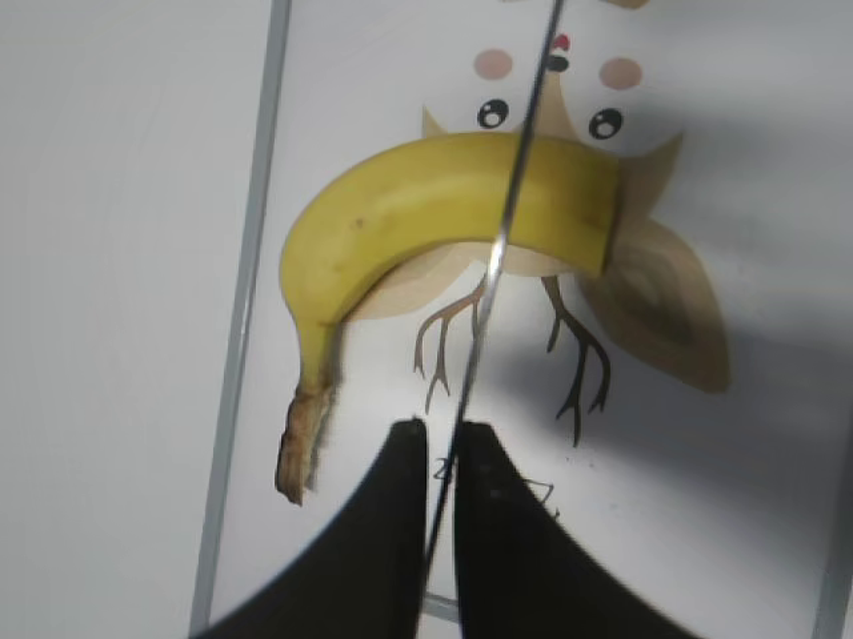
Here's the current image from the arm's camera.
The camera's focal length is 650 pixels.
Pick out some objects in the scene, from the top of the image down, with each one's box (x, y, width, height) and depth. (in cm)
- white cartoon placemat: [213, 0, 640, 639]; 21.5 cm
- yellow banana: [276, 133, 342, 372]; 20.7 cm

